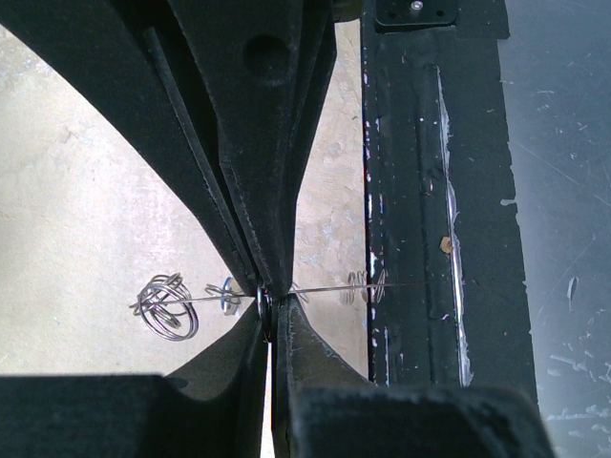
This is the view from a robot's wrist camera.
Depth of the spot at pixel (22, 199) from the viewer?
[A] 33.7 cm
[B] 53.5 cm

[A]

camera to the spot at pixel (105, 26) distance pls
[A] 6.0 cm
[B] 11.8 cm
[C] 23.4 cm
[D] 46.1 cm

[A]

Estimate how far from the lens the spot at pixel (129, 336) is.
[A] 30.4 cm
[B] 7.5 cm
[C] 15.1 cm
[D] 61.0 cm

[A]

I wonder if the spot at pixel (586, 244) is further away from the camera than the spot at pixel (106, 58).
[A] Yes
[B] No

[A]

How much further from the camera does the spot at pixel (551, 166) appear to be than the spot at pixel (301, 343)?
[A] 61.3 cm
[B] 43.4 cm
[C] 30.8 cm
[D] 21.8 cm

[D]

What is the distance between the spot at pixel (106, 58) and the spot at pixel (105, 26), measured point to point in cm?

0.6 cm

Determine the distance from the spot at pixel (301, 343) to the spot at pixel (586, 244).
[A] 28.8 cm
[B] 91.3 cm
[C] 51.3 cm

[A]

